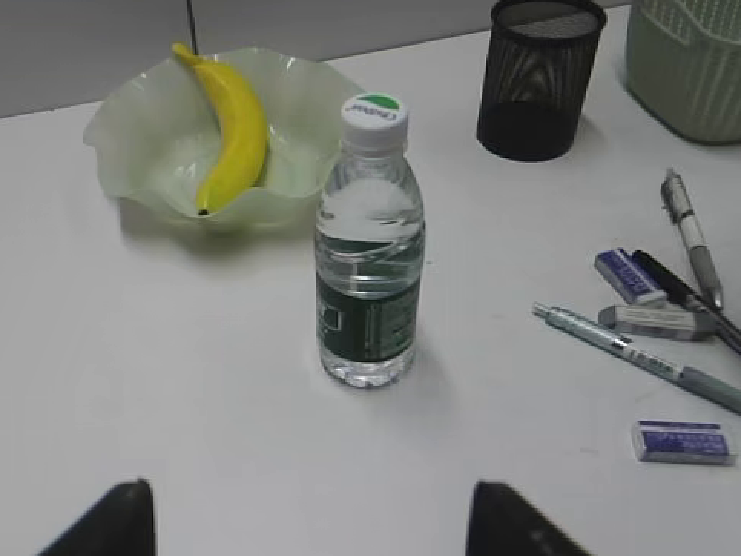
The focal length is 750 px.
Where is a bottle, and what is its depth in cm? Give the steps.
Location: (368, 254)
Endpoints: (313, 240), (425, 240)
Apparent span = 425 - 313 = 112 px
Real span ≈ 5.7 cm
Depth = focal length · real span / apparent span = 750 · 5.7 / 112 = 38.2 cm
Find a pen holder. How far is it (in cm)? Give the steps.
Location: (540, 72)
Endpoints: (485, 69), (588, 83)
Apparent span = √((588 - 485)² + (83 - 69)²) = 104 px
Real span ≈ 7.6 cm
Depth = focal length · real span / apparent span = 750 · 7.6 / 104 = 54.8 cm
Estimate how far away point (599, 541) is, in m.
0.38
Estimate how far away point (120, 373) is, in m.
0.47
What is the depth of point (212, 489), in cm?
40.9
